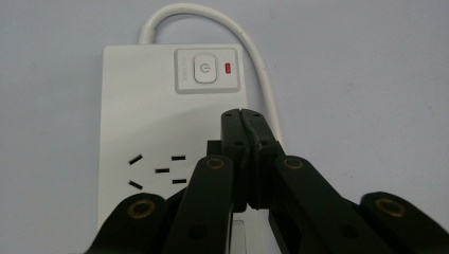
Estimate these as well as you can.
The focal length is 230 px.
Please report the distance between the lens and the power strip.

5 inches.

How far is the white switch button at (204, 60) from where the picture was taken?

5 inches.

